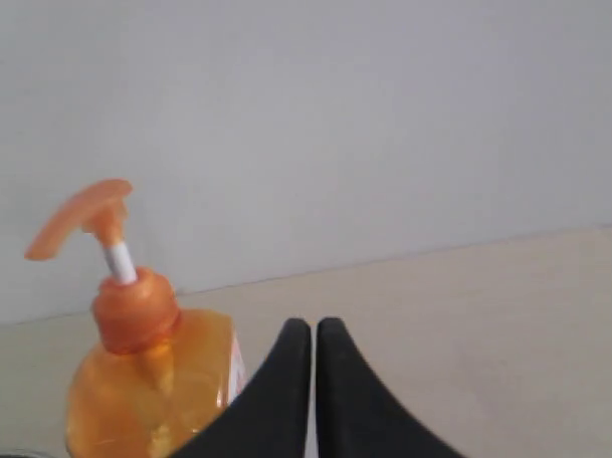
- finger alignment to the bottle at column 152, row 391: left 7.4 cm and down 7.9 cm
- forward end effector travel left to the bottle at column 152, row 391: 8.4 cm
